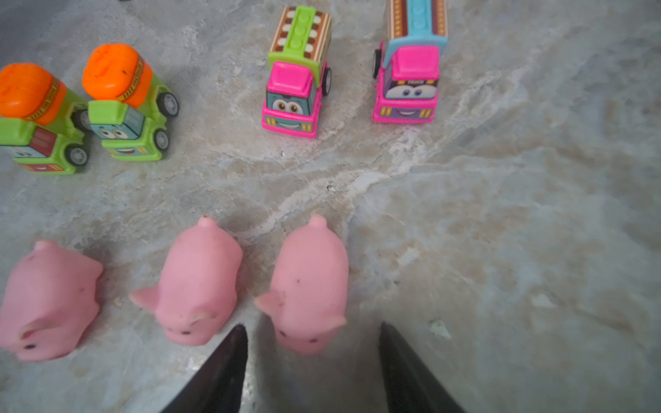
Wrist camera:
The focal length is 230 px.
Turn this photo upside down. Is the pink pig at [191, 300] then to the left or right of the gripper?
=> right
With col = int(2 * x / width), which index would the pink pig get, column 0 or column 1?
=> column 0
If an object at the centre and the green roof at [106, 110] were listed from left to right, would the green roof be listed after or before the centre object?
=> before
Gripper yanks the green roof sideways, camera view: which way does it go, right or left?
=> right
